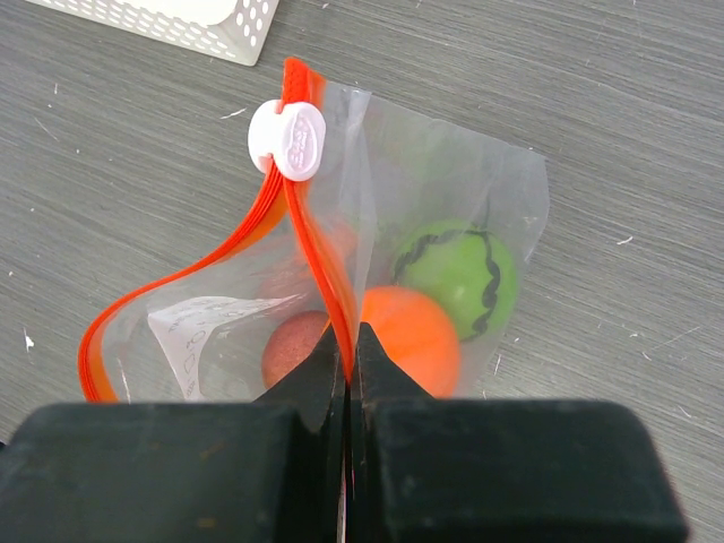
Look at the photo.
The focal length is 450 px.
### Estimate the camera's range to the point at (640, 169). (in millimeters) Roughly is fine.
340 mm.

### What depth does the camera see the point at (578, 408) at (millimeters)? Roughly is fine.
34 mm.

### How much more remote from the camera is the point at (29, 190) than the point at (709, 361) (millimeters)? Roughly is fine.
98 mm.

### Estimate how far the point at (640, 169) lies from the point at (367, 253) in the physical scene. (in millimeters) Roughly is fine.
222 mm.

